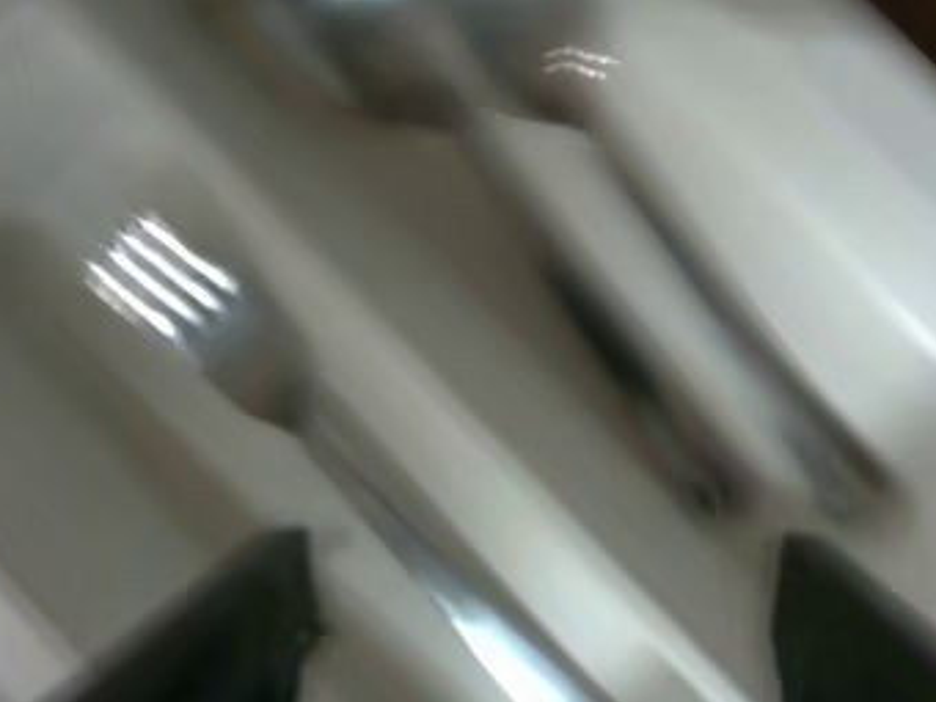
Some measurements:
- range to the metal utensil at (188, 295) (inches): 9.1
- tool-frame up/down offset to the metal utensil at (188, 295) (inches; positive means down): 1.4
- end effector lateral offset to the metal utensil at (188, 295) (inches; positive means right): -3.5
